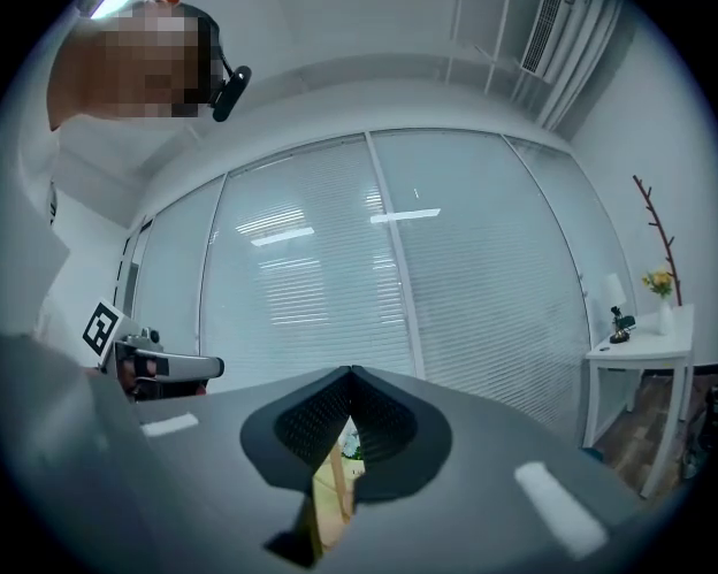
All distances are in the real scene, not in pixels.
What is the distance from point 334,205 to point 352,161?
347 mm

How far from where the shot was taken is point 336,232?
2.631ft

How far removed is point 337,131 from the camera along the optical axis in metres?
0.955

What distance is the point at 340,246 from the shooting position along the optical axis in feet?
2.575

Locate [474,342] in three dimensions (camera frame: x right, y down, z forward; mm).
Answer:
(475, 229, 623)

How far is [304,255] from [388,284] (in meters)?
0.411

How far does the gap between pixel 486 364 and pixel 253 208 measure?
56.50 inches

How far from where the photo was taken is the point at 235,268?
814 mm

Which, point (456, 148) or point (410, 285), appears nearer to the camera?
point (410, 285)

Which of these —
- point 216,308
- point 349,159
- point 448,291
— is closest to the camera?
point 448,291

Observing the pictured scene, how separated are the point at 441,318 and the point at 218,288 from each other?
3.682 feet

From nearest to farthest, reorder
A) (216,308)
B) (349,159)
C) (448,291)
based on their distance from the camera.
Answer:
(448,291), (216,308), (349,159)

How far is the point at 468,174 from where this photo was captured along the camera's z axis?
0.794m

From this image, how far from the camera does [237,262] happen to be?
820mm

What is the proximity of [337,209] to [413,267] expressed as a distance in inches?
18.59

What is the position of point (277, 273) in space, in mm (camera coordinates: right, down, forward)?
(-388, -65, 784)

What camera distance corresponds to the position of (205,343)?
0.736 meters

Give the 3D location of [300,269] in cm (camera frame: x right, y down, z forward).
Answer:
(-26.9, -7.9, 77.7)

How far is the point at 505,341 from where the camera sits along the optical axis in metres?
0.601

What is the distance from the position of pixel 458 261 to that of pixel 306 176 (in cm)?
95.5

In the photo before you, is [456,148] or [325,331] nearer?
[325,331]

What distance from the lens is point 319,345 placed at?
0.698 metres

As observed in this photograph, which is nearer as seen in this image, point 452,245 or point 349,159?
point 452,245
